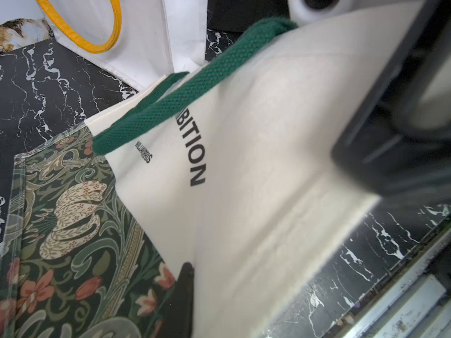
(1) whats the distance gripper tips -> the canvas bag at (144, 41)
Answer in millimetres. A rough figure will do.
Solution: Roughly 322 mm.
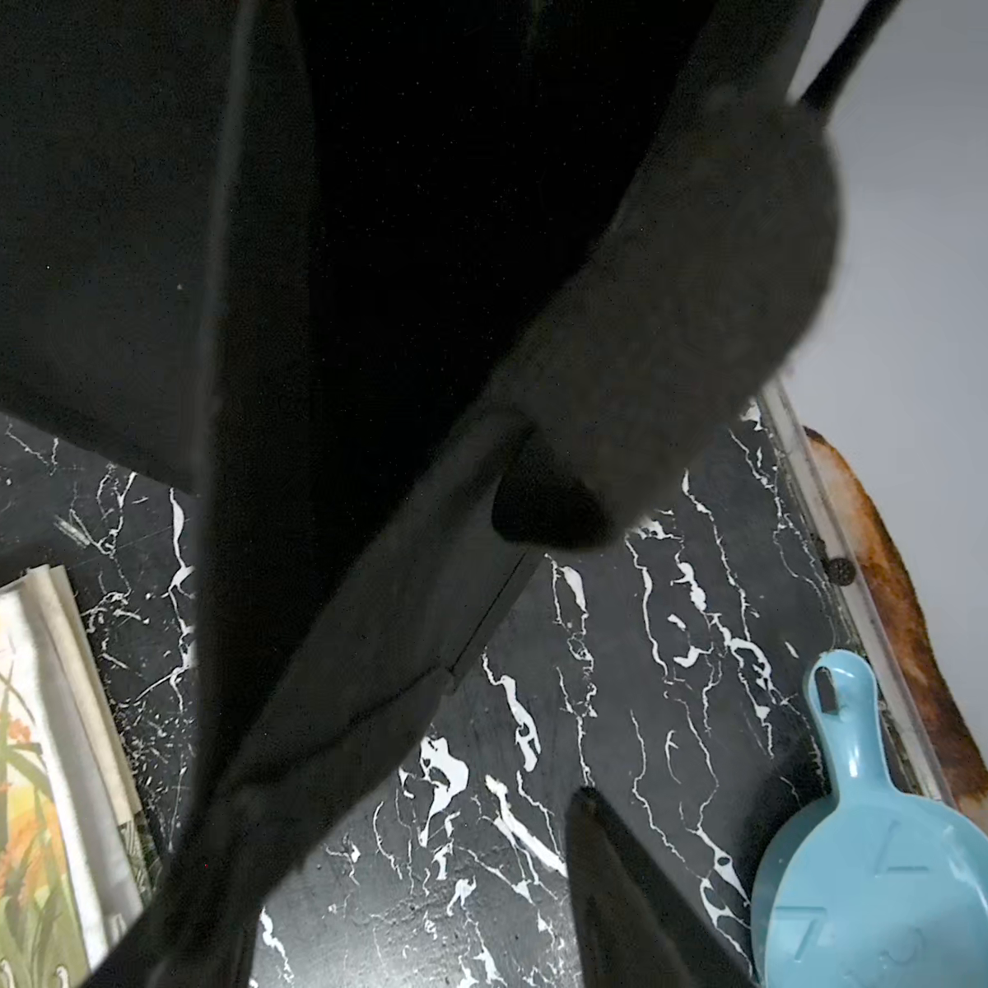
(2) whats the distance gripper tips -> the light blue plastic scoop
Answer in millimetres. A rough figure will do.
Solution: Roughly 368 mm.
